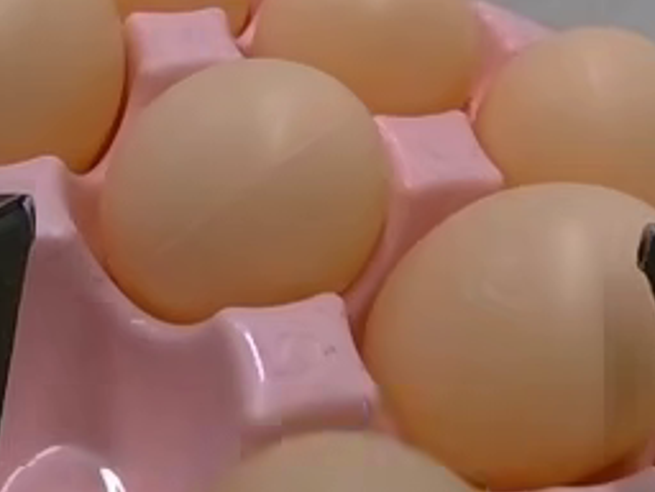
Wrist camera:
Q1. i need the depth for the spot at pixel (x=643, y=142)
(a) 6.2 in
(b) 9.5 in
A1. a

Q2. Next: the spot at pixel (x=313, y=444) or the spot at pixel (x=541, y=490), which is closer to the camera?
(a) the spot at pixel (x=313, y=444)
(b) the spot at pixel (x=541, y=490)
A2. a

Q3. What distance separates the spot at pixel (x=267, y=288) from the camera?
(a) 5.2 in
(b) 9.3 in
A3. a

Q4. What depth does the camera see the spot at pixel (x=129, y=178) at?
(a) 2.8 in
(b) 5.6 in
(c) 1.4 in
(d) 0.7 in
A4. b

